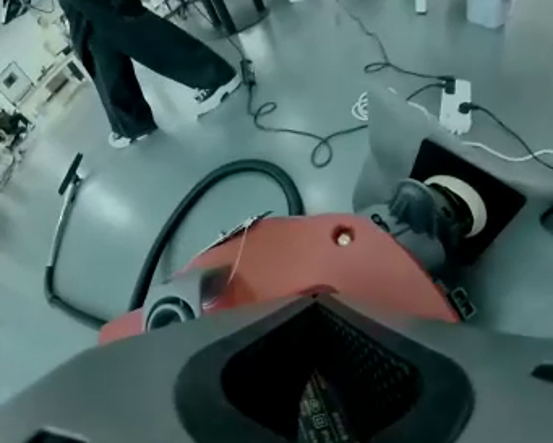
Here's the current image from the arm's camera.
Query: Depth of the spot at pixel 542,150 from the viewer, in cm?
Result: Roughly 42.1 cm
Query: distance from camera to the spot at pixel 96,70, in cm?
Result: Roughly 80.2 cm
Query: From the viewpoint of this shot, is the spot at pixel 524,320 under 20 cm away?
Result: No
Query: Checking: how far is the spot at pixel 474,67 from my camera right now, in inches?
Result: Roughly 24.1 in
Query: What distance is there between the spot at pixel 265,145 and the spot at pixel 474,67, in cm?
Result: Roughly 84.3 cm
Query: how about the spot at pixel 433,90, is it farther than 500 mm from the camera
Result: Yes
